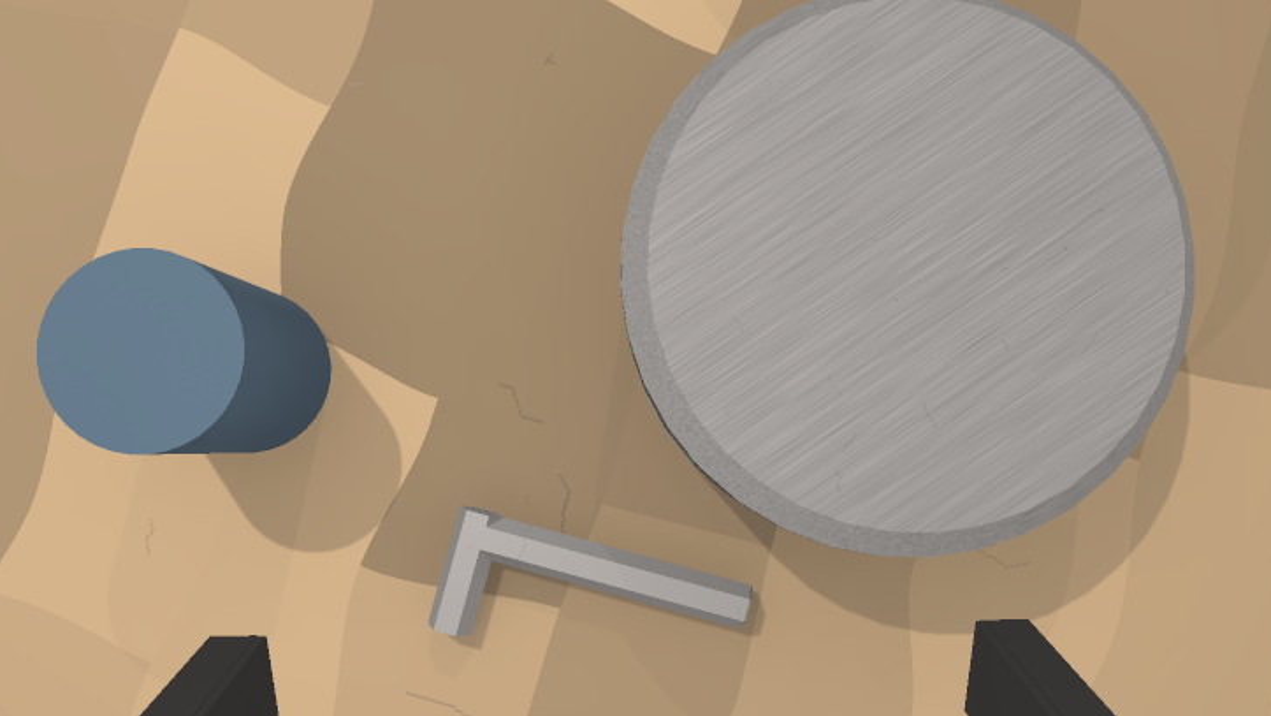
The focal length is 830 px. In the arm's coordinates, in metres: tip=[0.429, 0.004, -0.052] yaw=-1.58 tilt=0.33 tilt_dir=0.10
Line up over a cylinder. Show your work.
Cylinder: pixel (178, 358)
Going straight down, the gripper lands at: (636, 599)
Gap right in the image ≈ -0.065 m
Gap up in the image ≈ 0.040 m
Image right, in the arm's axes = (cos(yaw), sin(yaw)) = (cos(-1.58), sin(-1.58)) = (-0.009, -1.000)
Image up, in the arm's axes = (-sin(yaw), cos(yaw)) = (1.000, -0.009)
Move = gap right × image right + gap up × image up = -0.065 × (-0.009, -1.000) + 0.040 × (1.000, -0.009) = (0.041, 0.065) m
New position = tip + move = (0.429, 0.004) + (0.041, 0.065) = (0.470, 0.069) m
Distance to move = √(0.041² + 0.065²) = 0.077 m
Already lined up (within 0.02 m)? 0.077 ≥ 0.02, so no
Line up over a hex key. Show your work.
Hex key: pixel (572, 565)
Going straight down, the gripper lands at: (636, 599)
Gap right in the image ≈ -0.011 m
Gap up in the image ≈ 0.006 m
Image right, in the arm's axes = (cos(yaw), sin(yaw)) = (cos(-1.58), sin(-1.58)) = (-0.009, -1.000)
Image up, in the arm's axes = (-sin(yaw), cos(yaw)) = (1.000, -0.009)
Move = gap right × image right + gap up × image up = -0.011 × (-0.009, -1.000) + 0.006 × (1.000, -0.009) = (0.006, 0.011) m
New position = tip + move = (0.429, 0.004) + (0.006, 0.011) = (0.435, 0.015) m
Distance to move = √(0.006² + 0.011²) = 0.013 m
Already lined up (within 0.02 m)? 0.013 < 0.02, so yes
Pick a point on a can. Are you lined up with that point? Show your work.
Can: pixel (907, 273)
Going straight down, the gripper lands at: (636, 599)
Gap right in the image ≈ 0.040 m
Gap up in the image ≈ 0.051 m
Image right, in the arm's axes = (cos(yaw), sin(yaw)) = (cos(-1.58), sin(-1.58)) = (-0.009, -1.000)
Image up, in the arm's axes = (-sin(yaw), cos(yaw)) = (1.000, -0.009)
Move = gap right × image right + gap up × image up = 0.040 × (-0.009, -1.000) + 0.051 × (1.000, -0.009) = (0.051, -0.040) m
New position = tip + move = (0.429, 0.004) + (0.051, -0.040) = (0.480, -0.036) m
Distance to move = √(0.051² + (-0.040)²) = 0.065 m
Lined up (within 0.02 m)? 0.065 ≥ 0.02, so no
